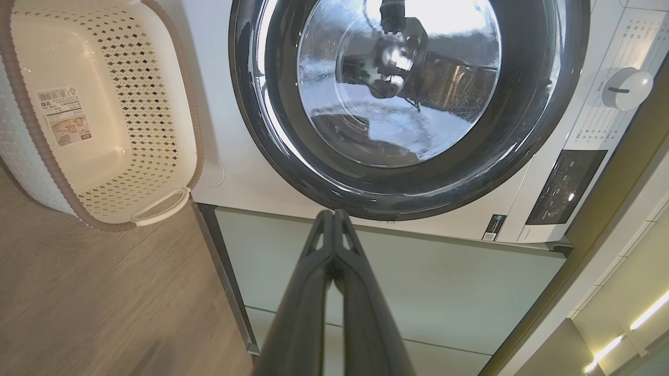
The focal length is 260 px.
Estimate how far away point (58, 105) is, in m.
0.346
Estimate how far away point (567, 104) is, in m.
0.332
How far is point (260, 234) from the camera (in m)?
0.634
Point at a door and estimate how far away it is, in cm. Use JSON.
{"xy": [292, 157], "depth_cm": 45.5}
